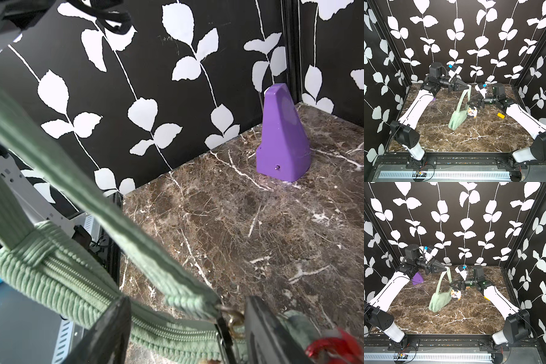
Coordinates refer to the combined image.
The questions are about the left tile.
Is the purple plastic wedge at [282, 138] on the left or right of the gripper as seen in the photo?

Right.

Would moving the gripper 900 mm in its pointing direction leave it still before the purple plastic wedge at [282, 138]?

No.

